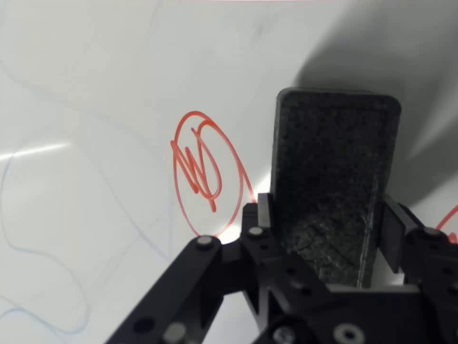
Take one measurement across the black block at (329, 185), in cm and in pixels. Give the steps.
Actual size: about 5.1 cm
Opposite edges: (271, 176), (384, 194)
Size in the image = sqrt((384 - 271)^2 + (194 - 176)^2) = 114 px
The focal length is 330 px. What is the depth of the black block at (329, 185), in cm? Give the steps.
Depth = focal length * actual size / size in the image = 330 * 5.1 / 114 = 14.8 cm
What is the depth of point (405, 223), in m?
0.13
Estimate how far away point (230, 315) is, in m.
0.22
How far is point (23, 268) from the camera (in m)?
0.26
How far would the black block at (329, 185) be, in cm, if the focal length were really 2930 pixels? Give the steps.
Depth = focal length * actual size / size in the image = 2930 * 5.1 / 114 = 131.1 cm
